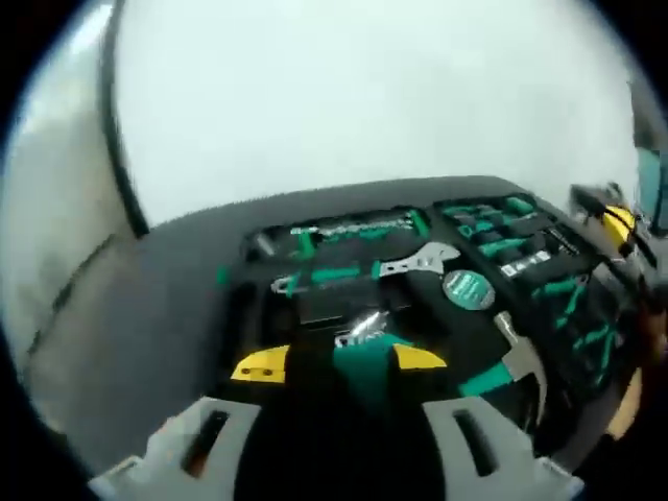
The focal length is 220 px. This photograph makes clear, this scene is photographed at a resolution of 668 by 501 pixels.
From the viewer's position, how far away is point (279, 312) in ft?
0.605

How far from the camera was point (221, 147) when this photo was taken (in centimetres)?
47.5

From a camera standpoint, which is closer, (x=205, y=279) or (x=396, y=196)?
(x=205, y=279)

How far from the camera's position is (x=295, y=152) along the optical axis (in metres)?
0.518

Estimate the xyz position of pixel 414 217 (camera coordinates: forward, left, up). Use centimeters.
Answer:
(30.9, -11.2, 4.8)

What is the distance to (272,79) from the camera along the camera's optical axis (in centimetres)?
39.9

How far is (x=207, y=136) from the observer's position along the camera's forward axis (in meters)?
0.448

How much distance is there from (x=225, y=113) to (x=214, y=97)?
6.0 centimetres

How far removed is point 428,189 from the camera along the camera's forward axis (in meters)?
0.451

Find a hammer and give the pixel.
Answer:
(518, 357)

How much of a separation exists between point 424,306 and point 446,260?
73 millimetres

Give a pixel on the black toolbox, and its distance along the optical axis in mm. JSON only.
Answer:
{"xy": [247, 313], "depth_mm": 185}

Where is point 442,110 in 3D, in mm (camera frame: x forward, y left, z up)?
(475, -288, 389)

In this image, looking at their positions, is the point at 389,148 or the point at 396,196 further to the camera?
the point at 389,148

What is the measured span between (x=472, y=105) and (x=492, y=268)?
1.868 ft

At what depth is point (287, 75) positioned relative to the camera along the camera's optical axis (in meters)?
0.398

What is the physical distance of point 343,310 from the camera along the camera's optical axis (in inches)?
7.07

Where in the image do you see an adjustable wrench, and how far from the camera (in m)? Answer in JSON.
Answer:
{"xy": [418, 261], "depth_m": 0.222}

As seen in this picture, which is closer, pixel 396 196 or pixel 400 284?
pixel 400 284

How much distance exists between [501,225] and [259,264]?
0.345 meters

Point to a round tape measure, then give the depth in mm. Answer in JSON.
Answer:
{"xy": [467, 289], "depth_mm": 177}
